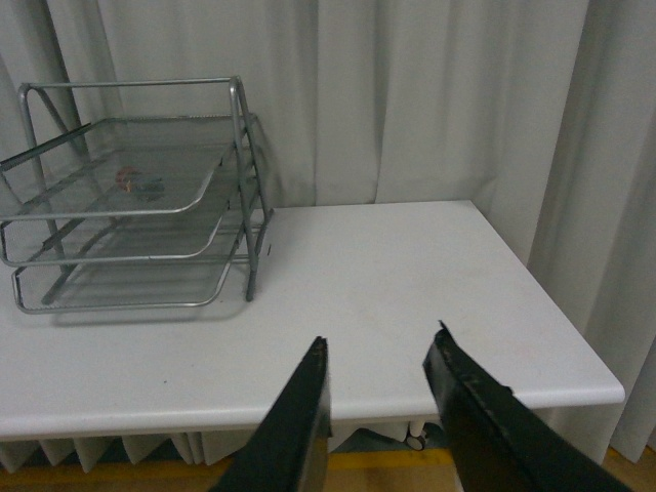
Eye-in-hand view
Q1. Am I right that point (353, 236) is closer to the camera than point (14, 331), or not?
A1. no

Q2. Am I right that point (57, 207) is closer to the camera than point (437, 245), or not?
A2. yes

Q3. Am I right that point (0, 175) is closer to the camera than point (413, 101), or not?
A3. yes

